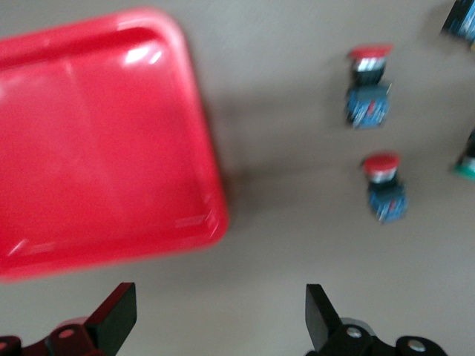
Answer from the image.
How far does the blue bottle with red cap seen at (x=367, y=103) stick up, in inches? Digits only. 0.9
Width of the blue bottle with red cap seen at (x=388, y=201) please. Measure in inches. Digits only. 1.6
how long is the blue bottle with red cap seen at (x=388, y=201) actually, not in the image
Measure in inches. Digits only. 3.3
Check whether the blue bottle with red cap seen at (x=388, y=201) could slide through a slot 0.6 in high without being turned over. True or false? false
